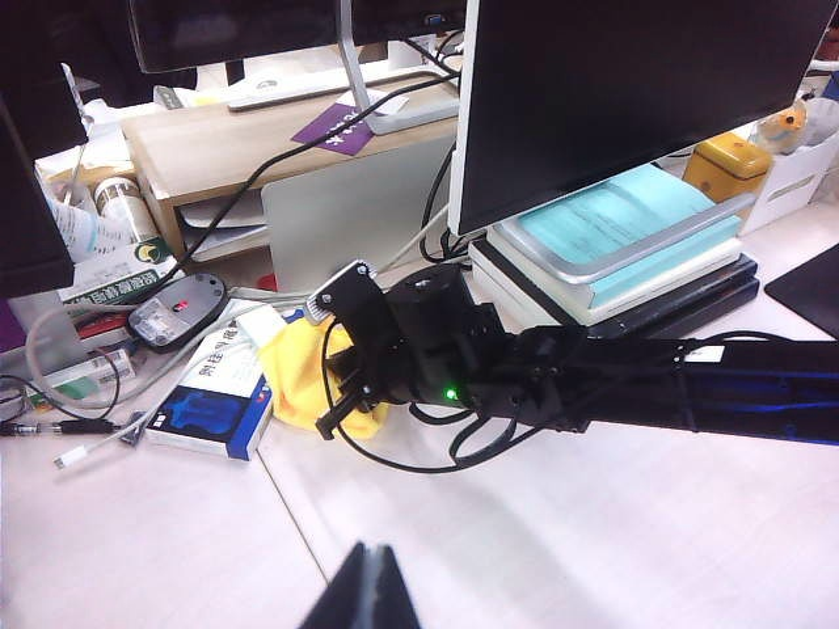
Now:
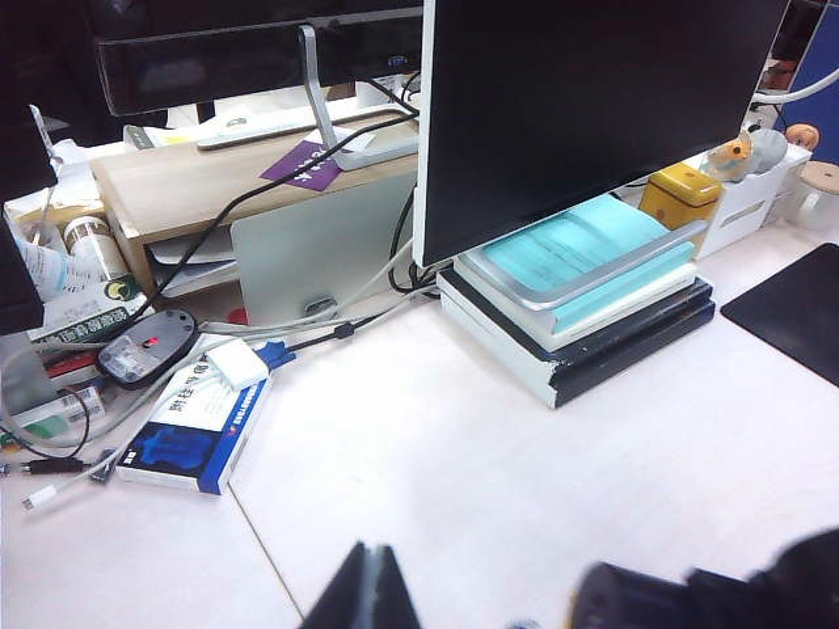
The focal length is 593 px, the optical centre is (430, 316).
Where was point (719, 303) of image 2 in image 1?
[763, 281]
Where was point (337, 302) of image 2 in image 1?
hidden
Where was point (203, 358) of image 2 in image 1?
[233, 323]
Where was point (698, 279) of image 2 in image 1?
[742, 256]
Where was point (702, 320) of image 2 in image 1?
[744, 298]
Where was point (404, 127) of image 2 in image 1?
[438, 90]
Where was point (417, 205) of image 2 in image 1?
[455, 171]
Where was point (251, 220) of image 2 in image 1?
[282, 184]
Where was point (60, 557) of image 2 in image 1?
[91, 517]
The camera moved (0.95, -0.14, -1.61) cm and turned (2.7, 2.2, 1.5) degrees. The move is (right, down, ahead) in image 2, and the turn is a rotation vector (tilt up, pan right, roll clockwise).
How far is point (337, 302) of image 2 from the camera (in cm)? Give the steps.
Same point in image 1: hidden, so can't triangulate
Depth ≈ 76.4 cm
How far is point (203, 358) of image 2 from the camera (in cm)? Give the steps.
Same point in image 1: (233, 323)
Lens distortion: small
With the camera's turn undone = (233, 323) rotated by (-2.7, -2.2, -1.5) degrees = (208, 357)
Disparity in x = 208 - 203 = 5 px, too small to triangulate
Depth ≈ 65.0 cm
